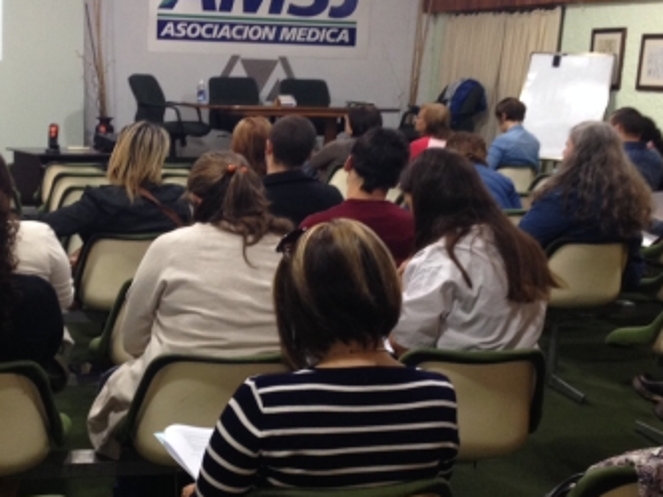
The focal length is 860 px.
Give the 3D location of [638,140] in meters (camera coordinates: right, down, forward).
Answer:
(2.02, -0.72, 5.95)

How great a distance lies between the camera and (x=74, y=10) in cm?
925

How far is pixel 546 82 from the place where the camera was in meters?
9.10

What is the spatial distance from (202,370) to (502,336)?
3.21 ft

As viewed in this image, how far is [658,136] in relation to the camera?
6.97m

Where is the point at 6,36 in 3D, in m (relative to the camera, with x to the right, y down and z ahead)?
(-3.46, -2.27, 8.80)

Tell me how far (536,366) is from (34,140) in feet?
26.2

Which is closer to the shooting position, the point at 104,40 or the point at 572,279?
the point at 572,279

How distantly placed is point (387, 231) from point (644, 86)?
19.9 feet

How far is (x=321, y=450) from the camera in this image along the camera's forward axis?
1491mm

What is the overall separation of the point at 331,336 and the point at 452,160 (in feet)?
4.27

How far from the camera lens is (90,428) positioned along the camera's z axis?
2456mm

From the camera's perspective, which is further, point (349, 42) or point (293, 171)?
point (349, 42)

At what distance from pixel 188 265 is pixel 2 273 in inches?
19.4

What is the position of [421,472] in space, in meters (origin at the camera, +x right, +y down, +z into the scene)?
(0.16, 0.41, 1.62)

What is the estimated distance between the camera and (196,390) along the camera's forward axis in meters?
2.21

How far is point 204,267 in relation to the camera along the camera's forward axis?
235 centimetres

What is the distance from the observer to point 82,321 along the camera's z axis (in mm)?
4540

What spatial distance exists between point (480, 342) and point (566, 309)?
149 cm

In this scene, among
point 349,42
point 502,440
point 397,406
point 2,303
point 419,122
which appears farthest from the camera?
point 349,42

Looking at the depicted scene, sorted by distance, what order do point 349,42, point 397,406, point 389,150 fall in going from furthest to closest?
point 349,42
point 389,150
point 397,406

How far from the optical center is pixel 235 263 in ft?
7.78

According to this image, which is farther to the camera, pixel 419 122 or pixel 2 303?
pixel 419 122
